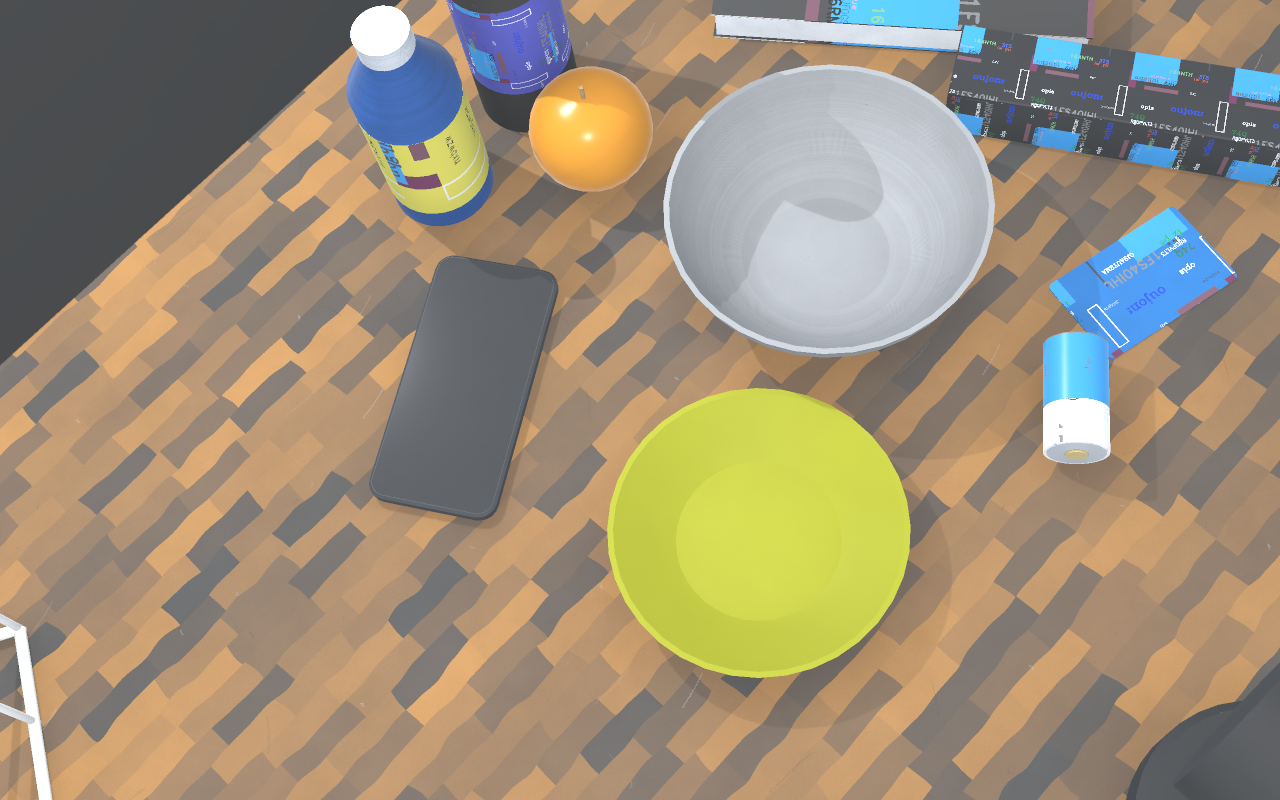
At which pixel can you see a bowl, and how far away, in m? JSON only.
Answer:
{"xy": [829, 210], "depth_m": 0.869}

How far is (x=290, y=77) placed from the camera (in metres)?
1.338

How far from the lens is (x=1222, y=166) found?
847 mm

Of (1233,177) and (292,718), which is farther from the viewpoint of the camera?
(1233,177)

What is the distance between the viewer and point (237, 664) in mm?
807

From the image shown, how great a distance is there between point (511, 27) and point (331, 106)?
0.542ft

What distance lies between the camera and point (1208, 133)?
0.825 meters

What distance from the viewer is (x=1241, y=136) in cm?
82.3

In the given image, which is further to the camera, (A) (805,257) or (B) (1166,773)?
(A) (805,257)

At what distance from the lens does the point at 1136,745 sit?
747 mm

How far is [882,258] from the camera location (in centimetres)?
85.4

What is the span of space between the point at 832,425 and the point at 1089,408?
0.422ft

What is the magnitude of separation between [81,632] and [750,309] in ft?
1.298

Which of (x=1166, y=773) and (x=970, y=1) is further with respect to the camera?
(x=970, y=1)

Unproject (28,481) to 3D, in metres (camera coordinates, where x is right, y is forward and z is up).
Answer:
(-0.339, 0.858, -0.045)

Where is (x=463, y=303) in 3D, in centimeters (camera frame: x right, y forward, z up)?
(-9.8, 86.5, 5.4)

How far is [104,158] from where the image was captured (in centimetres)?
122.7

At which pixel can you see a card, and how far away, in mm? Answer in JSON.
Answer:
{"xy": [1143, 281], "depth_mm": 837}

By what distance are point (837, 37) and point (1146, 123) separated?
186mm
